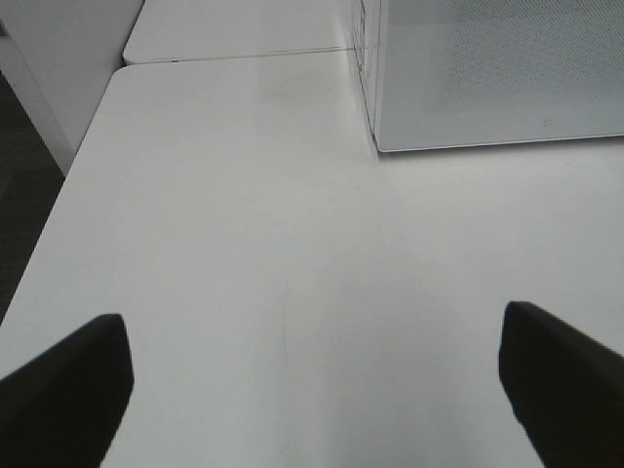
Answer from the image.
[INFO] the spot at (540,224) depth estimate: 453 millimeters
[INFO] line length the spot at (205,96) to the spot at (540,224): 429 millimeters
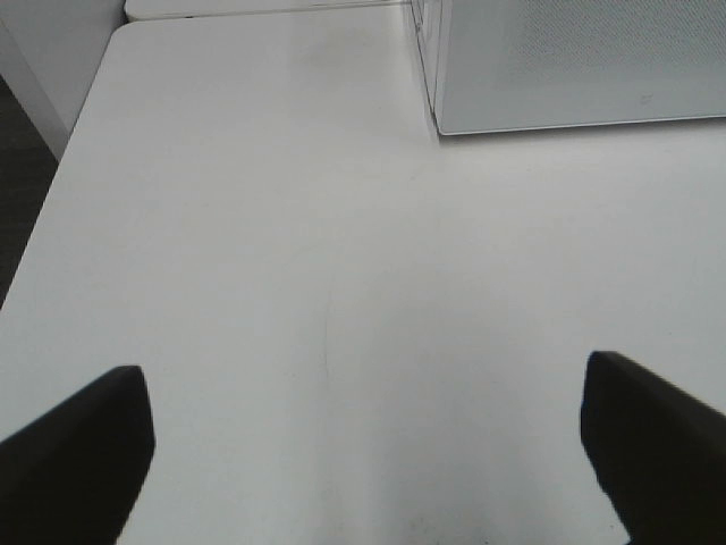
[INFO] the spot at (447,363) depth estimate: 394 millimeters
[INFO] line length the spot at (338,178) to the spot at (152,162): 180 millimeters
